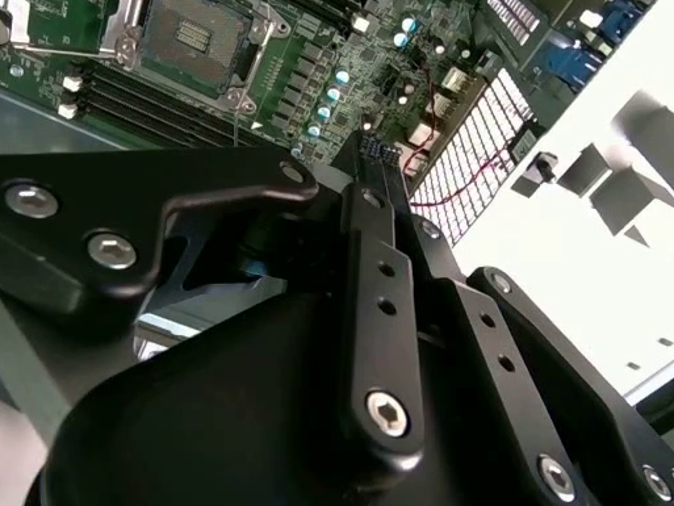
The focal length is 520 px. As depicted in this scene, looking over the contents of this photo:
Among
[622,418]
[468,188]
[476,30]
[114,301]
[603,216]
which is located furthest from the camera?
[603,216]

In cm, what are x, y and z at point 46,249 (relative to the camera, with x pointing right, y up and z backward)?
(-3.9, 0.1, -6.8)

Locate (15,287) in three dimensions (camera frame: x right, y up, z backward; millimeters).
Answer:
(-44, -5, -70)

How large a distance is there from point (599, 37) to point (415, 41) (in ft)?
0.432

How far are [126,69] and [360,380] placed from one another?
321 millimetres

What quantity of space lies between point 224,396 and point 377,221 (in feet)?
0.201

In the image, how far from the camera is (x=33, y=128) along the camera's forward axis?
1.124ft

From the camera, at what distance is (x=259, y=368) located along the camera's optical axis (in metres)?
0.076

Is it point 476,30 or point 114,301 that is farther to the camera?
point 476,30

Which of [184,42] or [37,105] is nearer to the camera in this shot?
[184,42]

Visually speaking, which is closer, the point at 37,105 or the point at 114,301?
the point at 114,301

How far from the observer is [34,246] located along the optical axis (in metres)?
0.068

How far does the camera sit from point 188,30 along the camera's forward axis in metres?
0.315

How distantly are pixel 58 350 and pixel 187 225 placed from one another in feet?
0.104

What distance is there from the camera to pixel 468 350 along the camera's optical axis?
3.68 inches

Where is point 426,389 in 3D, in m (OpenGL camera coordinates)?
(0.015, -0.023, -0.089)

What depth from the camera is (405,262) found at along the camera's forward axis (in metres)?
0.105

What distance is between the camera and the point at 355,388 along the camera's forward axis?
0.226 feet

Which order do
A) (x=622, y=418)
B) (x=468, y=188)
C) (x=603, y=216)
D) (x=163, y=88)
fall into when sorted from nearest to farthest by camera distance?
(x=622, y=418)
(x=468, y=188)
(x=163, y=88)
(x=603, y=216)

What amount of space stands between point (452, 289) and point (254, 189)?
45 mm

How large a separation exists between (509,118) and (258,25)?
0.160 meters

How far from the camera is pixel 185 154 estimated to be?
0.101 metres

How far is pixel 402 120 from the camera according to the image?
346 mm
